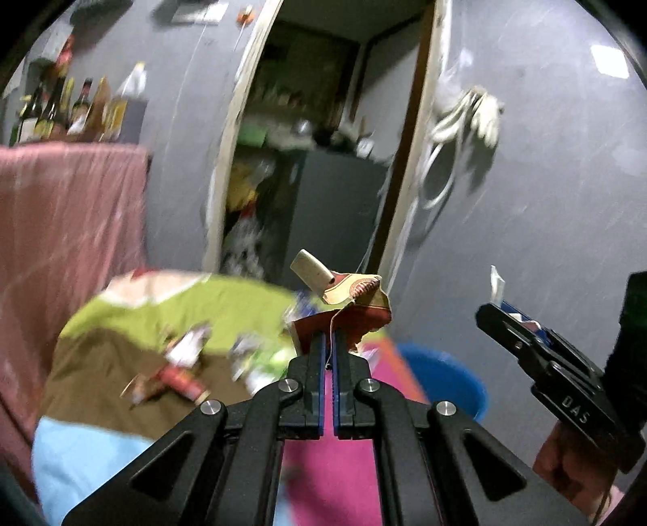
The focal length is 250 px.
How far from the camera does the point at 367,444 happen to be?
7.87 inches

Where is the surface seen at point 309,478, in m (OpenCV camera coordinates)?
(-0.013, 0.171, 0.154)

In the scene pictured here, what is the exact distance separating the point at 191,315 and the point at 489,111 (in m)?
1.02

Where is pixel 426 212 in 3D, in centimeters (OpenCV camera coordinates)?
(43.1, -25.5, 97.3)

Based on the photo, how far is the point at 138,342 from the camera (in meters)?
0.24

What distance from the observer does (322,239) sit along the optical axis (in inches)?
50.31

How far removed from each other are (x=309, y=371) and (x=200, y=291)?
35.8cm

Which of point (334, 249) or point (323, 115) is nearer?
point (334, 249)

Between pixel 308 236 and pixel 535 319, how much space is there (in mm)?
1055

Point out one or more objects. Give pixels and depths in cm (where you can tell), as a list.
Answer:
- pale cardboard tube (311,273): 12.6 cm
- red crumpled packet (177,378): 18.0 cm
- torn red-and-tan carton scrap (349,308)

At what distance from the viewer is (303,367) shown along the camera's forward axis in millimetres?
91

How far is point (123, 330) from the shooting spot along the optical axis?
0.768 feet

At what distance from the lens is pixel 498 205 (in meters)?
0.67

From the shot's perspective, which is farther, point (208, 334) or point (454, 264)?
point (454, 264)

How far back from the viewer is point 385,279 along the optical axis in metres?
1.07

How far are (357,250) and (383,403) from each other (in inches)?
52.81

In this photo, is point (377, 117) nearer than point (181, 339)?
No

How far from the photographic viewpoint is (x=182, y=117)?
52.7cm
